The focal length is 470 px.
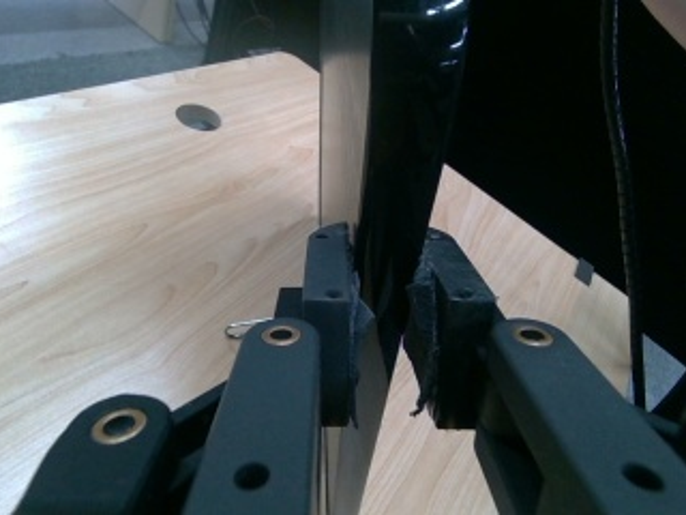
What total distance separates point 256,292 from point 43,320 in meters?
0.147

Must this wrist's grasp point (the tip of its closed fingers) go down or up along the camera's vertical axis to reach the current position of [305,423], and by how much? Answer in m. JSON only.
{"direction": "down", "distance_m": 0.018}

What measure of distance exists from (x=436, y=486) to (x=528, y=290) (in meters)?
0.265

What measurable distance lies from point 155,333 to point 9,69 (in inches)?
61.92

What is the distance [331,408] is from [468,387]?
24mm

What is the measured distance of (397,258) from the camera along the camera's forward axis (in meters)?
0.084

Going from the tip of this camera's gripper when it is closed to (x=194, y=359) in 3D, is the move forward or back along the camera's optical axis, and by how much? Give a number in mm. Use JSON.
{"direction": "forward", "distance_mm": 202}

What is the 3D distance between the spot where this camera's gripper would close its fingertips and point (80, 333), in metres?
0.261

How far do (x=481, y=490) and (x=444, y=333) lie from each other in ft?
0.998

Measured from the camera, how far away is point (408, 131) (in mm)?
70

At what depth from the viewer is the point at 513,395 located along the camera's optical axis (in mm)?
67

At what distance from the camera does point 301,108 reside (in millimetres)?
595

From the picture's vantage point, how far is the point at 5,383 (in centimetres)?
26.1

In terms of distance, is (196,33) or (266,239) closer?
(266,239)

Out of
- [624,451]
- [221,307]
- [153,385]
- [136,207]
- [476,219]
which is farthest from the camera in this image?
[476,219]

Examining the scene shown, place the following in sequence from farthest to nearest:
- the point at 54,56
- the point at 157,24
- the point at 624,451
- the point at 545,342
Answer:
the point at 157,24
the point at 54,56
the point at 545,342
the point at 624,451

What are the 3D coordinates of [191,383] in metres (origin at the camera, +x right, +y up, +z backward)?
(-0.100, -0.083, -0.303)

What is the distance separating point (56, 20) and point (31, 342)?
1.906 metres

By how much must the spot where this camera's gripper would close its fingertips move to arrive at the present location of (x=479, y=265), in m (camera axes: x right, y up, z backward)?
(0.141, -0.006, -0.398)

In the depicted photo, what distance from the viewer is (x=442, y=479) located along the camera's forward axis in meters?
0.325

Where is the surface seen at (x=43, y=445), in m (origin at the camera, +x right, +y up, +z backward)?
(-0.164, -0.103, -0.248)

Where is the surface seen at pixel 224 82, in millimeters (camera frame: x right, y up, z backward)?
(-147, 216, -570)

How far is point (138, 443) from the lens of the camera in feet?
0.184

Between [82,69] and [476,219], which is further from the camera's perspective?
[82,69]

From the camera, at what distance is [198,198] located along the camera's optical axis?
419 mm

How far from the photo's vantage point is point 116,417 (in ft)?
0.196

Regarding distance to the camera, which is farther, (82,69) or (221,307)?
(82,69)
